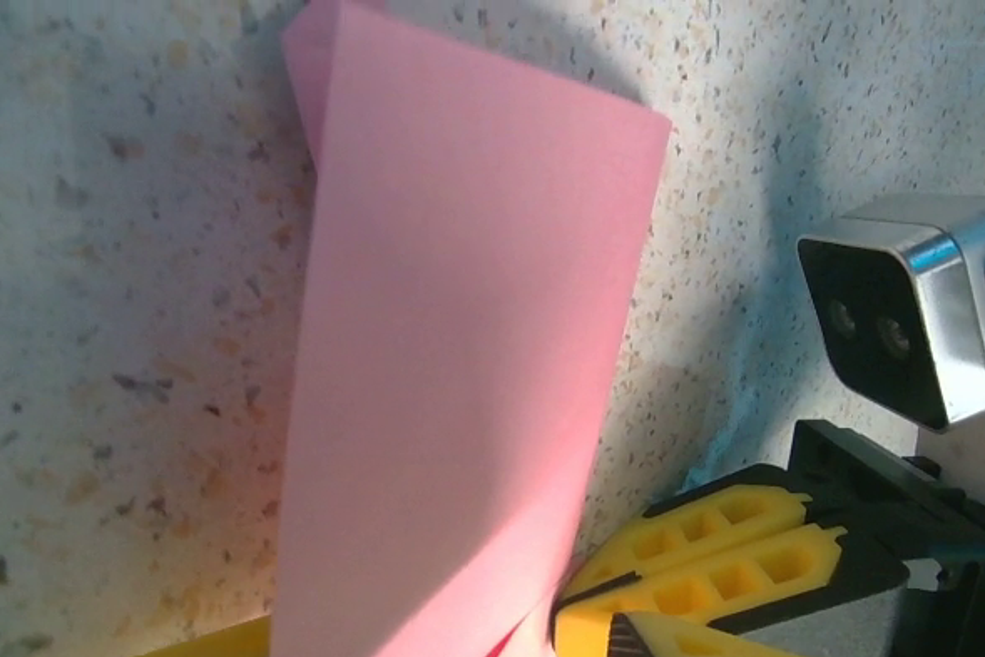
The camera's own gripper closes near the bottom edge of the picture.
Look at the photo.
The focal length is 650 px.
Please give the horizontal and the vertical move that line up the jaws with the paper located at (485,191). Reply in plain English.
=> You'd go 1mm right and 58mm up.
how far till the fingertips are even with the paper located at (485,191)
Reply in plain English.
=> Estimated 24mm.
